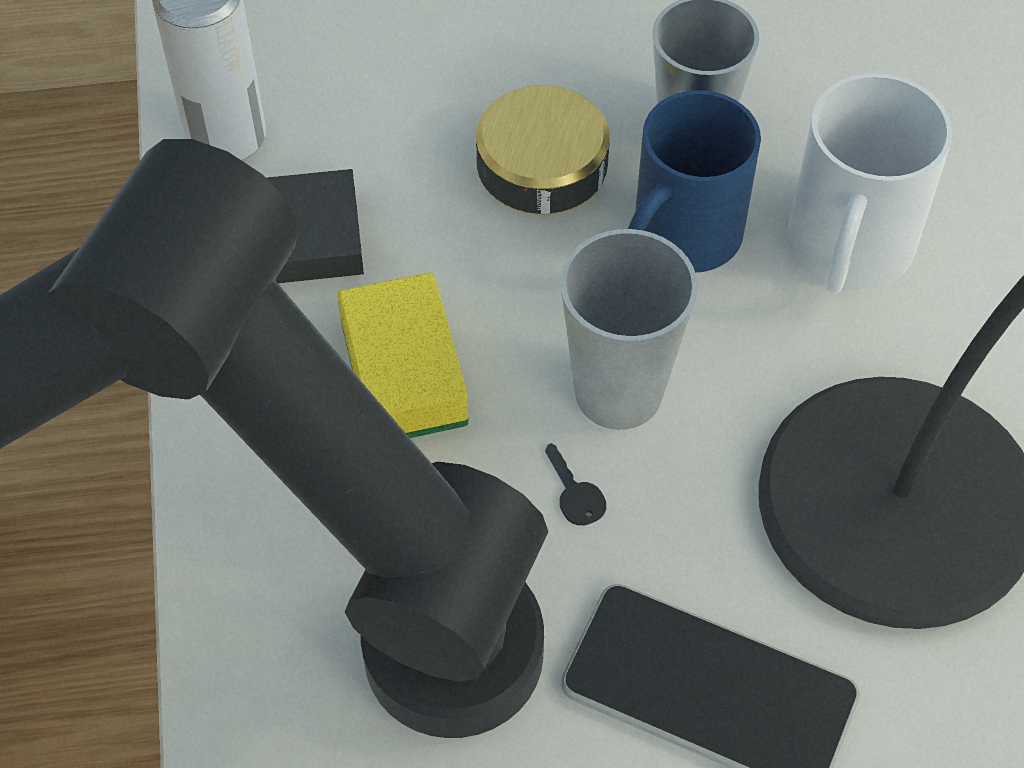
depth reading for the cup at (x=625, y=303): 1.027 m
depth reading for the can at (x=542, y=149): 1.111 m
depth reading for the sponge at (x=406, y=352): 1.030 m
depth reading for the key at (x=576, y=493): 1.016 m
depth reading for the spot at (x=301, y=40): 1.208 m
